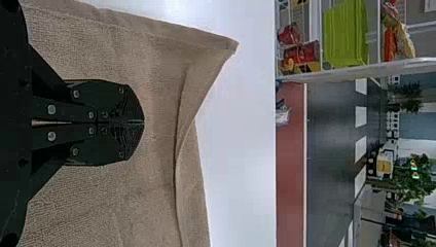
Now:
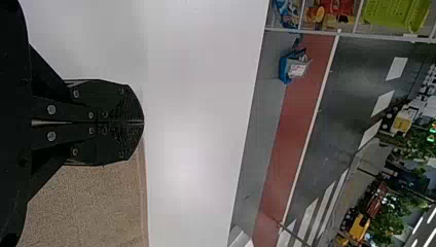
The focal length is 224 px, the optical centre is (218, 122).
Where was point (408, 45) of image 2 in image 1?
[363, 97]
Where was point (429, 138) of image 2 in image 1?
[414, 175]
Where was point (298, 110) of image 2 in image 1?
[289, 159]
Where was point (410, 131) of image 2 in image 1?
[395, 172]
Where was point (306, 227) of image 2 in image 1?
out of view
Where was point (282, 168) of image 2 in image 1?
[288, 223]
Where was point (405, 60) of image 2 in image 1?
[365, 109]
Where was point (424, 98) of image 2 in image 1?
[393, 141]
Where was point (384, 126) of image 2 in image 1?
[369, 171]
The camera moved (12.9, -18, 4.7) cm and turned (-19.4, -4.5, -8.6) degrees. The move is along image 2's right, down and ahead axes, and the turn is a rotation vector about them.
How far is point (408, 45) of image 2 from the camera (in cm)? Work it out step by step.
In image 1: (363, 97)
Lens distortion: small
With the camera's turn undone = (363, 97) rotated by (19.4, 4.5, 8.6) degrees = (412, 38)
Parallax in y = 38 - 45 = -7 px, too small to triangulate
Depth ≈ 575.7 cm
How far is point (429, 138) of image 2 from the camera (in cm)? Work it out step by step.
In image 1: (414, 175)
Lens distortion: small
With the camera's turn undone = (414, 175) rotated by (19.4, 4.5, 8.6) degrees = (432, 130)
Parallax in y = 130 - 138 = -8 px, too small to triangulate
Depth ≈ 689.1 cm
